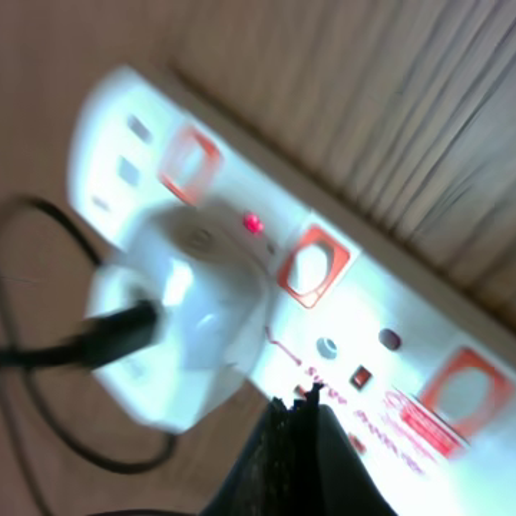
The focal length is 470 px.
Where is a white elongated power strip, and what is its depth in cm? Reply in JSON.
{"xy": [485, 437], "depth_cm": 12.0}
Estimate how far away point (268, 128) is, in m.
0.160
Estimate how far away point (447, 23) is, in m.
0.121
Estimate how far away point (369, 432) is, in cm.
14.2
